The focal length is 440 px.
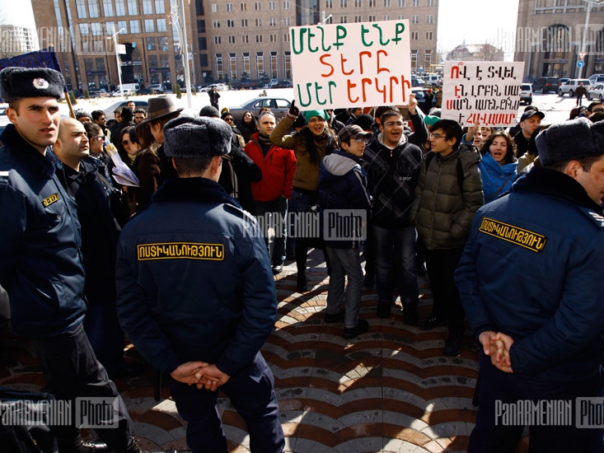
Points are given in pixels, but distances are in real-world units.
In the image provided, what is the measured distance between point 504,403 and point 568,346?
0.46 metres

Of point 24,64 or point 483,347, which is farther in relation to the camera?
point 24,64

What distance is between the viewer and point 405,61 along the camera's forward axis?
4241mm

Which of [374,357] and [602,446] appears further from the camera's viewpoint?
[374,357]

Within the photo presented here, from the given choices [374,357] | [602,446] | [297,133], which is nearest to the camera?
[602,446]

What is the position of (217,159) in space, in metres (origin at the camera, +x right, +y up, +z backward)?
(-0.39, 0.31, -2.04)

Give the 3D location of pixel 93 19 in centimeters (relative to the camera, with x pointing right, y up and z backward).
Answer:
(-3686, 3666, -7787)

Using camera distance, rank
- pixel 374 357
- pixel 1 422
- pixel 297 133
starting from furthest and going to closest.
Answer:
pixel 297 133 → pixel 374 357 → pixel 1 422

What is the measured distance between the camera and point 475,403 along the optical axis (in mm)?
3051

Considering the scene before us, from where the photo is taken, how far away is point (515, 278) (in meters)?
1.91

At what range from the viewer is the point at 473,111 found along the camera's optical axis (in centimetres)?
473

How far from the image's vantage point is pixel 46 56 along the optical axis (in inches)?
153

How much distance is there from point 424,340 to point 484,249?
82.0 inches

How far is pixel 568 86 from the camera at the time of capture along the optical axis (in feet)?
123

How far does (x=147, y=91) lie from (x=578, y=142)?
6165 centimetres

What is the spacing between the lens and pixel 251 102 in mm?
18718

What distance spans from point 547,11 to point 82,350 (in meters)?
66.4

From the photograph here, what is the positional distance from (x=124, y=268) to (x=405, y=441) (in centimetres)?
204

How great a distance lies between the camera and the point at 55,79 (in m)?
2.47

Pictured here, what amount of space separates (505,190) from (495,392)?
2.56 metres

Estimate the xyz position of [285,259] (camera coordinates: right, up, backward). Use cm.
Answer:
(-23, -46, -606)

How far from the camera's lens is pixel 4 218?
2032 mm

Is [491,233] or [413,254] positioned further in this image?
[413,254]
